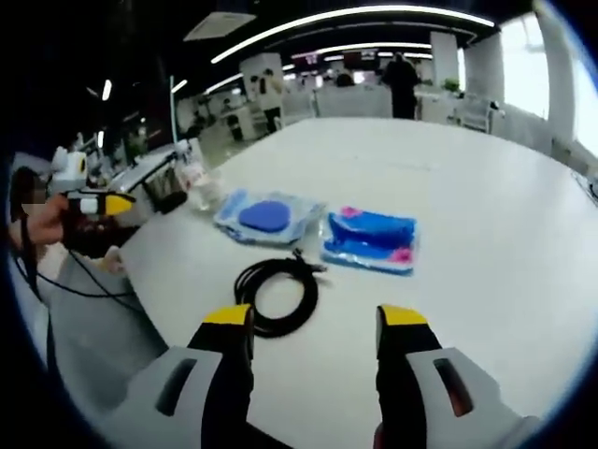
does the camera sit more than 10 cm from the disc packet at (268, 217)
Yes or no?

yes

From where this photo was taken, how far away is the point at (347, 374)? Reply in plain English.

I'd say 14.7 cm.

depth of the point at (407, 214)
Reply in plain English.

Maybe 30.9 cm.

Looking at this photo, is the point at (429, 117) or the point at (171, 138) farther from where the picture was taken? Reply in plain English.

The point at (429, 117) is farther.

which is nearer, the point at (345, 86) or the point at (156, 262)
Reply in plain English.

the point at (156, 262)

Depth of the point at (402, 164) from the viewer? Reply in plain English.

Roughly 45.7 cm.

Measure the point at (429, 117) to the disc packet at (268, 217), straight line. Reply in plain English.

Straight line: 322.5 cm.

